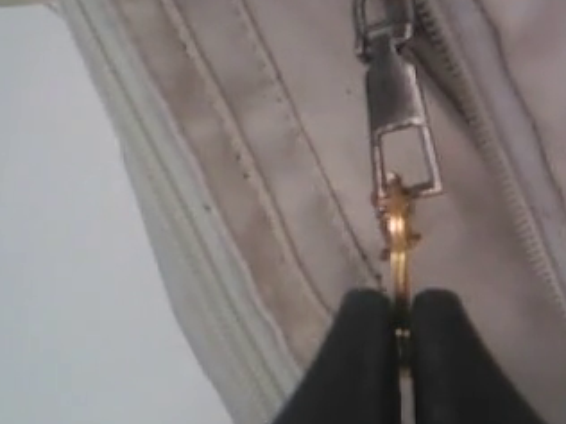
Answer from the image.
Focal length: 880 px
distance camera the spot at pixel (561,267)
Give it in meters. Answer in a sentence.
It's about 0.176 m away.

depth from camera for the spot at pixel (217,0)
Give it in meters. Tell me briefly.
Roughly 0.173 m.

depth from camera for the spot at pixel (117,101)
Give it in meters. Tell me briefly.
Looks like 0.172 m.

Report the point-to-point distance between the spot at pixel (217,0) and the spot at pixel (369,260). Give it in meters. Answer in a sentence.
I get 0.061 m.

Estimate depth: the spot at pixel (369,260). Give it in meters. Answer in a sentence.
Its depth is about 0.185 m.

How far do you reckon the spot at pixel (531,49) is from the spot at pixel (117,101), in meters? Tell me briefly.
Around 0.081 m.

